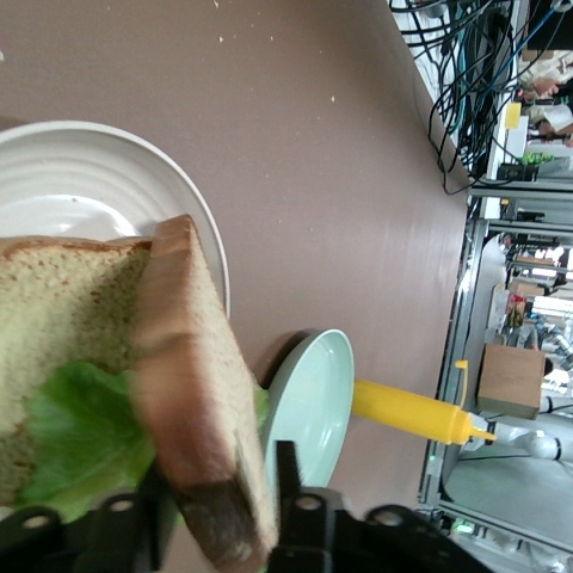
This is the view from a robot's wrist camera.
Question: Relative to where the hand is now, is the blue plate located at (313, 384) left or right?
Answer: right

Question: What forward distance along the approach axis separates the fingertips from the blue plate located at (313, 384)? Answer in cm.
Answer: 31.6 cm

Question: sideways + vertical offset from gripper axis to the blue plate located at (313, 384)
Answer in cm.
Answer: 6.9 cm to the right / 6.3 cm down

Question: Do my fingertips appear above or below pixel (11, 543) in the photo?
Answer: above

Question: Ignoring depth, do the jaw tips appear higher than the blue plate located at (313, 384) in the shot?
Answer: no

